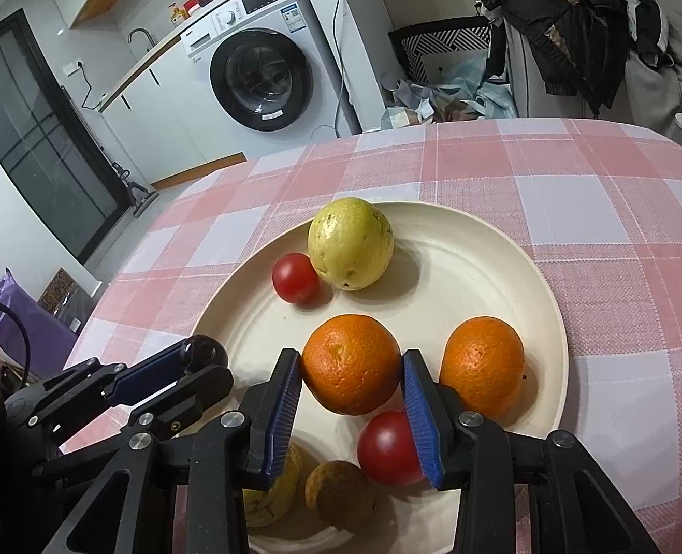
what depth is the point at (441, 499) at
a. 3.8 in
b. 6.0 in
a
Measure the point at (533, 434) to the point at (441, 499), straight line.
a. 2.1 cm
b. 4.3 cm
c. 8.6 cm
b
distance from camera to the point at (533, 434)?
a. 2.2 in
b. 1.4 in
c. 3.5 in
c
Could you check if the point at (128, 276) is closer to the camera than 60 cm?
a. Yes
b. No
a
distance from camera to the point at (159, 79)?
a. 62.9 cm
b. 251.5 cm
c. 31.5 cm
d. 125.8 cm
d
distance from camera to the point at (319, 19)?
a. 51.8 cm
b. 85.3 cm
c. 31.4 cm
b
